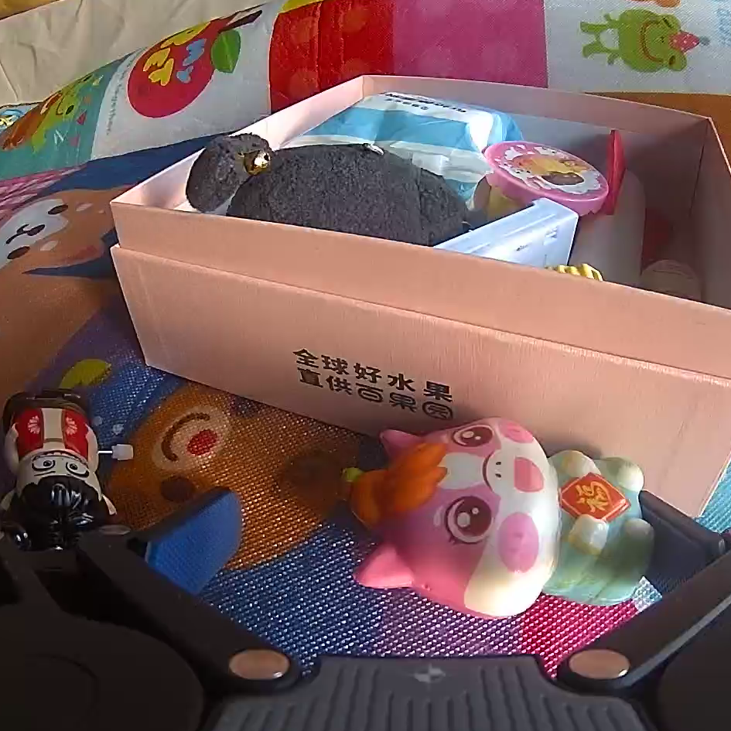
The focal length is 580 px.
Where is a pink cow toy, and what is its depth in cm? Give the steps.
Location: (461, 508)
Endpoints: (367, 524), (559, 514)
Apparent span = sqrt((559 - 367)^2 + (524 - 514)^2) = 192 px
Actual span: about 4.0 cm
Distance from the camera = focal length * actual span / apparent span = 580 * 4.0 / 192 = 12.1 cm
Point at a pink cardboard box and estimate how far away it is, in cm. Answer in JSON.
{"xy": [350, 330], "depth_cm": 15.3}
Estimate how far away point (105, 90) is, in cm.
44.0
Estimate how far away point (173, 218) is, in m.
0.155
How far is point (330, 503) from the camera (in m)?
0.159
